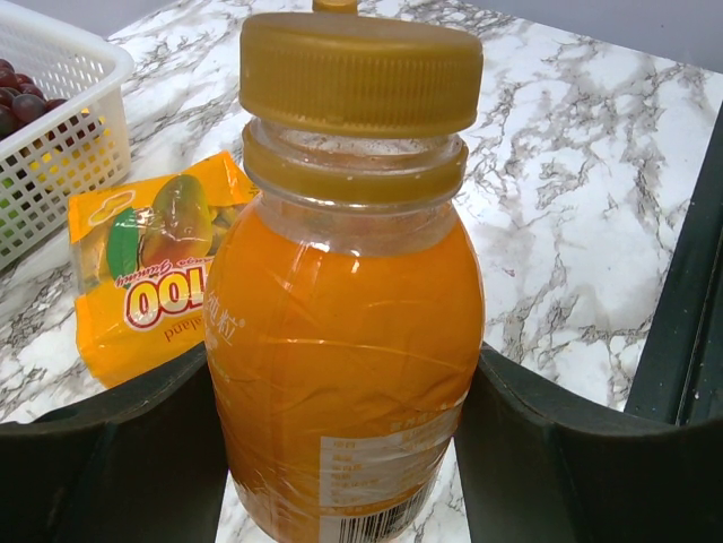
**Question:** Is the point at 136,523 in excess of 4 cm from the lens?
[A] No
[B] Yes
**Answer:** B

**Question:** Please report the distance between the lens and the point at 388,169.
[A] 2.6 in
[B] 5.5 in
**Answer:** A

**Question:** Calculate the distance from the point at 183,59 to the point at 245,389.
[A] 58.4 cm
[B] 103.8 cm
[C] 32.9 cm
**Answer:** A

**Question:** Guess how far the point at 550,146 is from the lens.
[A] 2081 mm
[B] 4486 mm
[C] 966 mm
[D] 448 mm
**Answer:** D

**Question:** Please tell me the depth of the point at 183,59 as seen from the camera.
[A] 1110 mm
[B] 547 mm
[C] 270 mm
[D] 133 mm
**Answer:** B

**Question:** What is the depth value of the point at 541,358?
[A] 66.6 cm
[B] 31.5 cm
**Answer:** B

